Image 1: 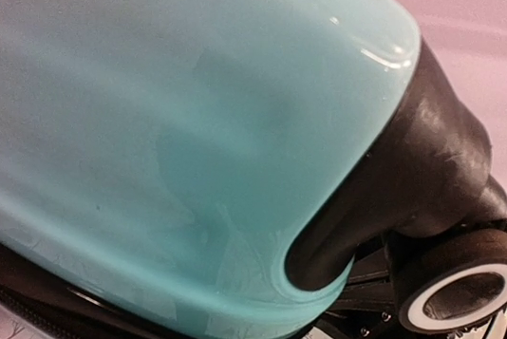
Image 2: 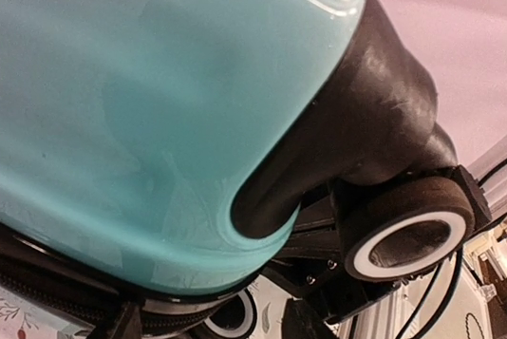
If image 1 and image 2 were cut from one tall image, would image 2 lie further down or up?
down
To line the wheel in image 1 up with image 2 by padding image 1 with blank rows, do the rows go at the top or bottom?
bottom
